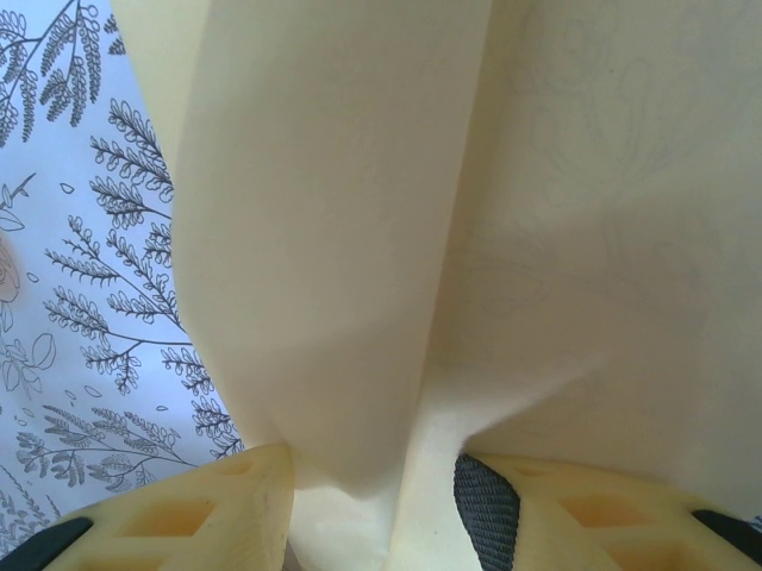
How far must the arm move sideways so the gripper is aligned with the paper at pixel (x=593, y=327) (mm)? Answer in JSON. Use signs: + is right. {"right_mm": 30}
